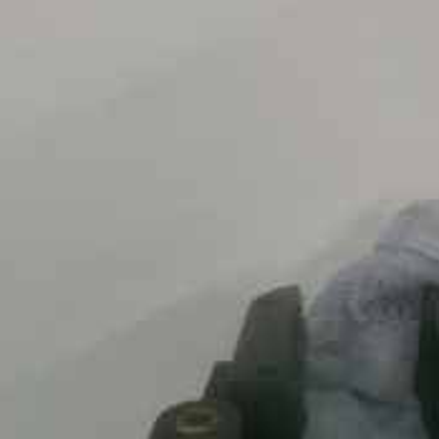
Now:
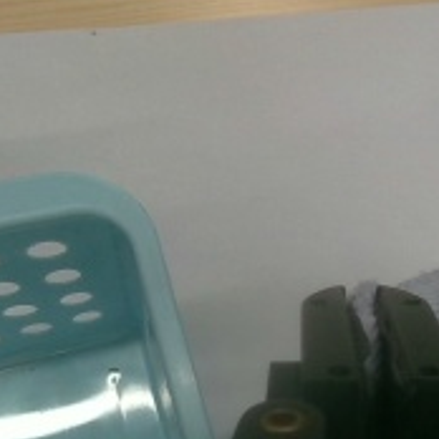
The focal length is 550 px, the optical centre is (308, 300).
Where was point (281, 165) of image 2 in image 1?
out of view
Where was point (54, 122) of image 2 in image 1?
out of view
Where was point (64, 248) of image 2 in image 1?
out of view
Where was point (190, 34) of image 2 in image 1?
out of view
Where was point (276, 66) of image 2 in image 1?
out of view
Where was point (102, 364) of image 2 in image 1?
out of view
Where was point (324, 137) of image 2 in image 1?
out of view
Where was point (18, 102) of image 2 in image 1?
out of view
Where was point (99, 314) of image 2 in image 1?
out of view
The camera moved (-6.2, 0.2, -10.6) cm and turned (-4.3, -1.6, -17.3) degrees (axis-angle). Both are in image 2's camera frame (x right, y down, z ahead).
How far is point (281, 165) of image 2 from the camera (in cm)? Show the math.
In image 1: out of view, so can't triangulate
Estimated depth ≈ 22.5 cm
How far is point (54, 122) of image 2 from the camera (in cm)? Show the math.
In image 1: out of view, so can't triangulate
Estimated depth ≈ 21.0 cm
